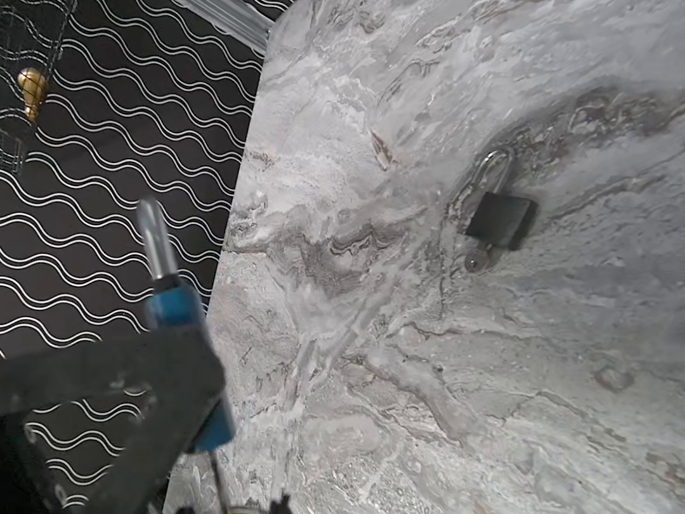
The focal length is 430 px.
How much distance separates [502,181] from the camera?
31.2cm

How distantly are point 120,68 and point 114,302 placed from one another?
0.325m

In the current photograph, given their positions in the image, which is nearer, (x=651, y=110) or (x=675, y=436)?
(x=675, y=436)

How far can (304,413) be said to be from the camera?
14.87 inches

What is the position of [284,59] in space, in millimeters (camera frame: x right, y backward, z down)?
(-88, -620, -260)

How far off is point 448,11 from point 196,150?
0.413 m

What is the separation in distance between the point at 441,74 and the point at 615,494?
0.288 meters

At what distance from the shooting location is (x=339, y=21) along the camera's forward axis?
53.4 cm

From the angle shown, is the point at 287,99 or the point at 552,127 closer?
the point at 552,127

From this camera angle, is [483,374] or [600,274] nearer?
[600,274]

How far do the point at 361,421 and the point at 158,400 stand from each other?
27.3cm

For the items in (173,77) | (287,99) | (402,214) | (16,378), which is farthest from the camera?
(173,77)

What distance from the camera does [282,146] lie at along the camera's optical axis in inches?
21.83

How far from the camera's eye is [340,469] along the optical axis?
33.1 centimetres

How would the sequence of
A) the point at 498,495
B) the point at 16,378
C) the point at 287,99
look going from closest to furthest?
1. the point at 16,378
2. the point at 498,495
3. the point at 287,99

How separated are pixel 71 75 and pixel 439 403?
1.964ft

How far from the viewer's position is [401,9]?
0.450 metres

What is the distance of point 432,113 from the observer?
376mm

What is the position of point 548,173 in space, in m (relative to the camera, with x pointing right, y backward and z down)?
(0.114, -0.293, -0.044)

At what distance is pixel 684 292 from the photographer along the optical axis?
232mm

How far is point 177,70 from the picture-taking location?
652 mm

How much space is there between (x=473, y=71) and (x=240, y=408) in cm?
36.2

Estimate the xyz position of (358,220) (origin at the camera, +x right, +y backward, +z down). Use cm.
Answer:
(1.0, -40.4, -3.0)
